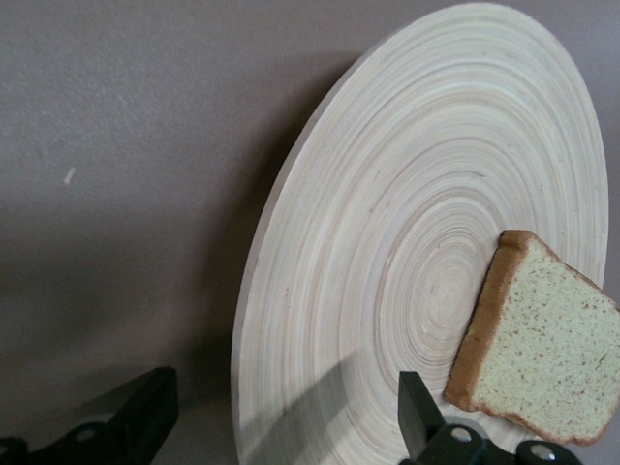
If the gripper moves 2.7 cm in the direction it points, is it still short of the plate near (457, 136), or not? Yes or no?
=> yes
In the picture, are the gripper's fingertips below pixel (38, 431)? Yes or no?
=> No.
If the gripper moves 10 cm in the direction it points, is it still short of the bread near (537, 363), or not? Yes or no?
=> no
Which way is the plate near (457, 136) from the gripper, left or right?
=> Right, judging by the image.
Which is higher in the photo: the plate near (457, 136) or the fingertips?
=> The plate near (457, 136) is higher in the photo.
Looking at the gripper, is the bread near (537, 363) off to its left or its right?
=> Confirmed: right.
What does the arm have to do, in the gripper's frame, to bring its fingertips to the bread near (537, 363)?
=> It's 15.1 cm to the right, 2.4 cm down and 6.8 cm forward.
